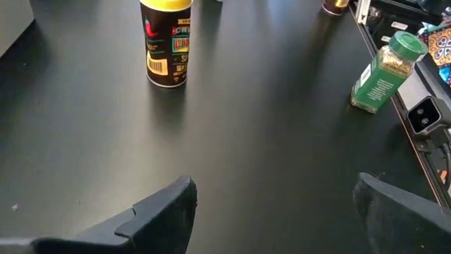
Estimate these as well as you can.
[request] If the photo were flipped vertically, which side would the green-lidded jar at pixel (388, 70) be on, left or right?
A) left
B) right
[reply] B) right
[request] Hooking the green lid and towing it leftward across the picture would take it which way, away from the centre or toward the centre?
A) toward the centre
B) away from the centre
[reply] A) toward the centre
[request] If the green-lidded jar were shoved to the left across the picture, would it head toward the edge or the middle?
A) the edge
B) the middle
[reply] B) the middle
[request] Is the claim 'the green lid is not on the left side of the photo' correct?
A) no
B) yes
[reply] B) yes
